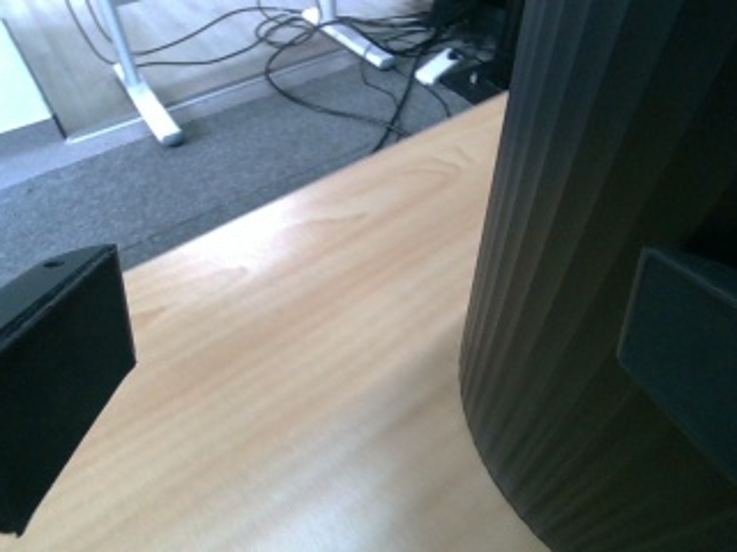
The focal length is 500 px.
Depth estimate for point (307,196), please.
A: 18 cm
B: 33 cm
B
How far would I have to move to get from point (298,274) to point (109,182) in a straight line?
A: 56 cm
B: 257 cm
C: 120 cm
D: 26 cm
C
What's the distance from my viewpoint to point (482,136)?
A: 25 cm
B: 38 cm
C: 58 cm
B
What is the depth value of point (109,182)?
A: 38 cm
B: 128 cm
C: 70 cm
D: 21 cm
B
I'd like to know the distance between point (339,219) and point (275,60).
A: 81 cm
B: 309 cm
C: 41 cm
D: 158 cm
D
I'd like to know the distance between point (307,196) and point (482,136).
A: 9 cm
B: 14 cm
B
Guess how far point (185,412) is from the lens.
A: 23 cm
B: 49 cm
A
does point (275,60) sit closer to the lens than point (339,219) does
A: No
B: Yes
A
